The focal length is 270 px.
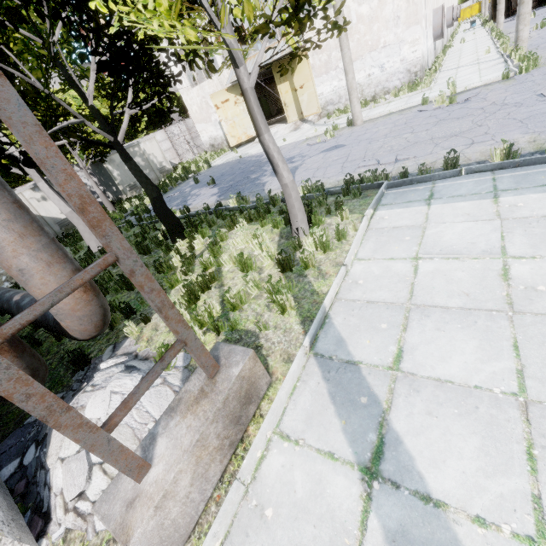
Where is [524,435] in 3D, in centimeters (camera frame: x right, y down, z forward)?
(193, 125, 210)

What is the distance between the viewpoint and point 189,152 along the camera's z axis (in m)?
30.5

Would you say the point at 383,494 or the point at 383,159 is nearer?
the point at 383,494

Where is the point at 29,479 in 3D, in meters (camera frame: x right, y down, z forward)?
(-3.02, 2.57, 3.39)

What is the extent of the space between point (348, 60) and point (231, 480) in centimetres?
1527

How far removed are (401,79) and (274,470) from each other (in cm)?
2111

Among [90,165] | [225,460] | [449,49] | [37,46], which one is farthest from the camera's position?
[449,49]

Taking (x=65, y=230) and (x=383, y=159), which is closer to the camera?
(x=383, y=159)

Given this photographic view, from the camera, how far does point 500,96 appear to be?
29.8 feet

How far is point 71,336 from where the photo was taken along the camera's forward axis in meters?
3.79

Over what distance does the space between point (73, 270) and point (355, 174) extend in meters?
7.37

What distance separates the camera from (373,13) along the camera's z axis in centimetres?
1540

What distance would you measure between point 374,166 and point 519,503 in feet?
25.8

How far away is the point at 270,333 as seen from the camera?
3.99 metres

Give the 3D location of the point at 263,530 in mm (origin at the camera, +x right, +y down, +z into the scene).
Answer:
(-79, 2076, 2203)

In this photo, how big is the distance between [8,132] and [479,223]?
20048 mm

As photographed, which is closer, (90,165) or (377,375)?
(377,375)

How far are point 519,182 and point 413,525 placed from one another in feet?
18.1

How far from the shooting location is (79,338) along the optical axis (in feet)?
12.4

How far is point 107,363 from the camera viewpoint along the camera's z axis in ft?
14.2

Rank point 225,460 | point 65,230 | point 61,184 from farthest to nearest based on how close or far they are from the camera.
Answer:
point 65,230 > point 225,460 > point 61,184

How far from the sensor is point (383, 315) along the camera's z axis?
3514 millimetres

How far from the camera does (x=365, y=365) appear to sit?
3041mm
